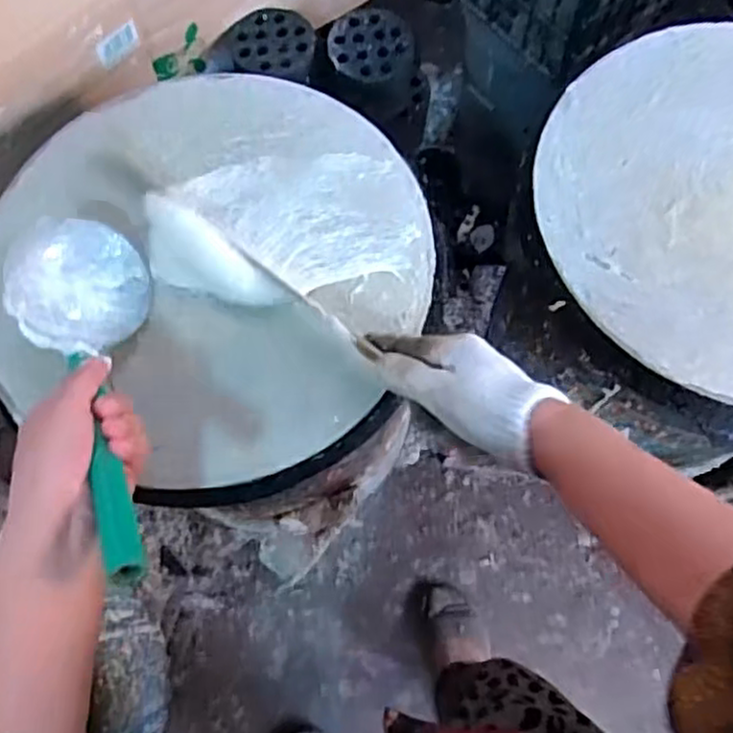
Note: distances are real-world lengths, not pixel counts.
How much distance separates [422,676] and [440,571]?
180 millimetres

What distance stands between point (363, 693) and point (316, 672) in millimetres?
90

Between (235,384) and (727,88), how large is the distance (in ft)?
1.72

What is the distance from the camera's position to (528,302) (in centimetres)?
74.4

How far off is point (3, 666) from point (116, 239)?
0.34 m

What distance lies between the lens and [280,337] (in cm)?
56.5

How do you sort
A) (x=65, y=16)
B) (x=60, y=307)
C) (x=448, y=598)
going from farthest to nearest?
(x=448, y=598) > (x=65, y=16) > (x=60, y=307)

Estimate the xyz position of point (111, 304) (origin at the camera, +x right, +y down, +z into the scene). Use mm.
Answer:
(-202, -49, 572)

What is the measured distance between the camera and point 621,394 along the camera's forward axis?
67.6 cm

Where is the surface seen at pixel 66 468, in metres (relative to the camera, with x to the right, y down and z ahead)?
(-0.169, 0.058, 0.407)

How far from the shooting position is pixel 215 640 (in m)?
1.29

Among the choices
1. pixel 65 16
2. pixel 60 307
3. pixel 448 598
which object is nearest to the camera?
pixel 60 307

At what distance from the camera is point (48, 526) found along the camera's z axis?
0.39 meters

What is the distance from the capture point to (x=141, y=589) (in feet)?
2.92

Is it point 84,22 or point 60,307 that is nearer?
point 60,307

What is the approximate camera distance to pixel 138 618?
2.750ft

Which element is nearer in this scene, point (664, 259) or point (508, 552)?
point (664, 259)

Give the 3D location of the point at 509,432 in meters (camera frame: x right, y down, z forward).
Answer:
(0.088, 0.040, 0.445)

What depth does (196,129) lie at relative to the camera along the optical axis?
0.64 m

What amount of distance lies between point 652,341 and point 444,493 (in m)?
0.81

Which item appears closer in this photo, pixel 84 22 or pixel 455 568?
pixel 84 22

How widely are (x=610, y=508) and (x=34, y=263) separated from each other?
0.45 meters

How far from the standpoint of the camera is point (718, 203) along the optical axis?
0.62 metres
